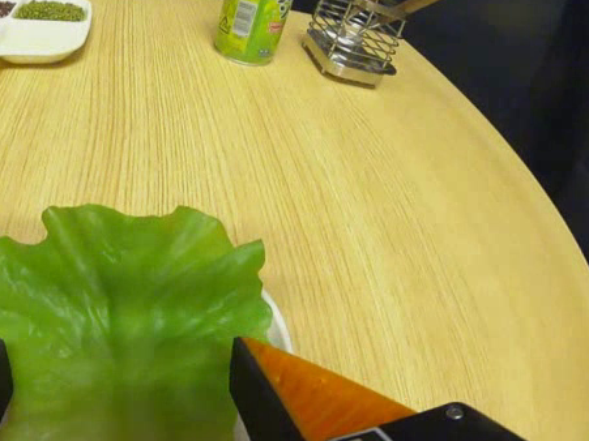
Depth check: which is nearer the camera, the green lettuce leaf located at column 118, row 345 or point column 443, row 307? green lettuce leaf located at column 118, row 345
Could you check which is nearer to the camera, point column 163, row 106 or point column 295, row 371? point column 295, row 371
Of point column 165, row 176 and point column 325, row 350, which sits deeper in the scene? point column 165, row 176
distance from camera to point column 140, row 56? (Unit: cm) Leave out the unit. 34.6
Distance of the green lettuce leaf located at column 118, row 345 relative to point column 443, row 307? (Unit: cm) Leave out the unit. 21.1
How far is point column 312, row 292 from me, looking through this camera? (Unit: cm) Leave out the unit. 23.6
